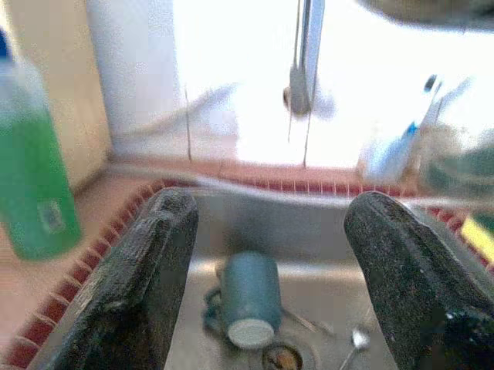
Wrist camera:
Operator: Looking at the cup, how wide is it?
A: 6.0cm
B: 9.1cm
Robot: B
Operator: distance from camera to the small spoon?
A: 201.7cm
B: 39.9cm
C: 68.4cm
D: 117.5cm
Robot: B
Operator: how far between the small spoon and the cup
A: 4.8cm
B: 2.6cm
C: 8.7cm
D: 15.7cm
Robot: D
